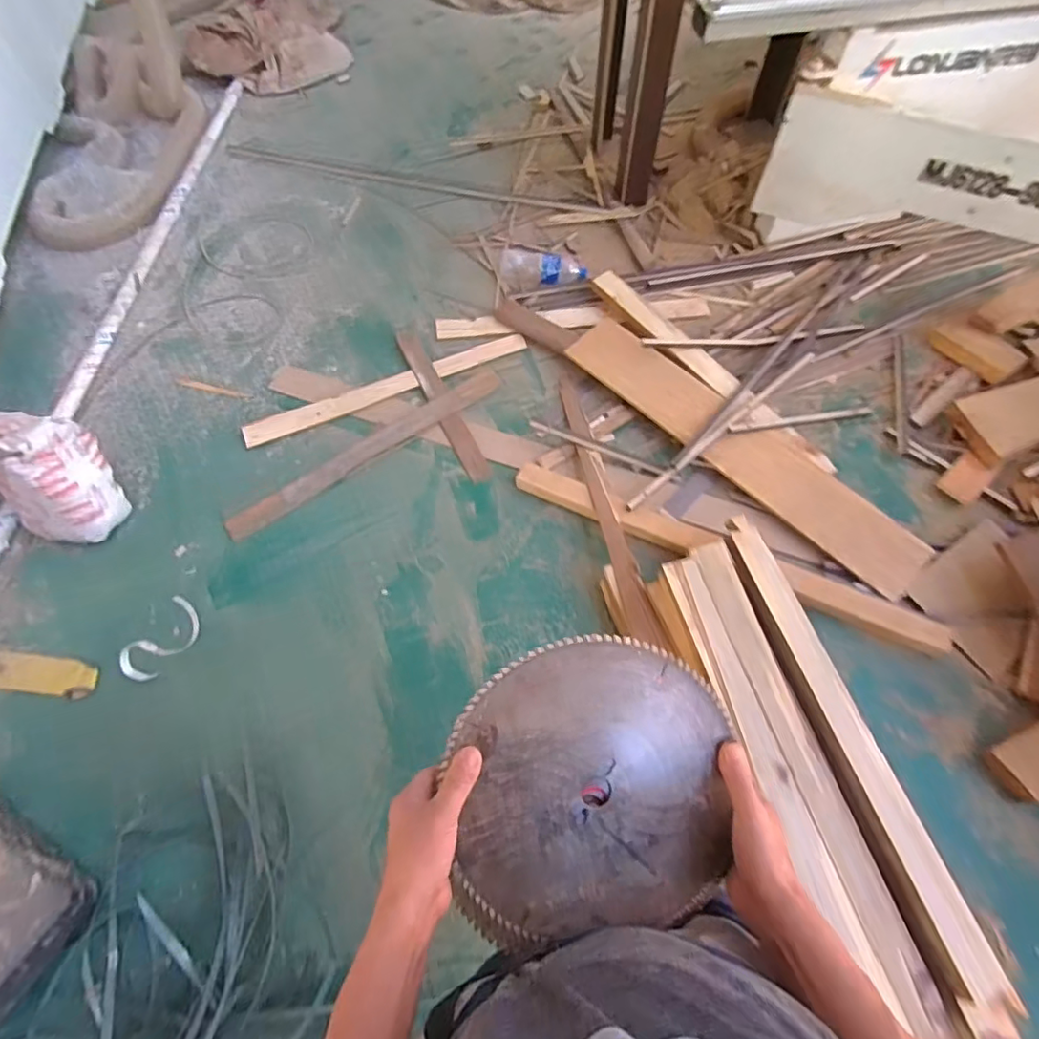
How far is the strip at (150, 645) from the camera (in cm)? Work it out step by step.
Edge pixels: (194, 607), (125, 677)
Real size ~ 24.6 cm
Apparent size = sqrt((194 - 125)**2 + (677 - 607)**2) = 98 px
Focal length ~ 560 px
Depth = focal length * real size / apparent size = 560 * 24.6 / 98 = 140.6 cm
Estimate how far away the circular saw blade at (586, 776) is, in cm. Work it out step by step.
Edge pixels: (570, 637), (570, 941)
Real size ~ 28.7 cm
Apparent size = 941 - 637 = 304 px
Depth = focal length * real size / apparent size = 560 * 28.7 / 304 = 52.9 cm
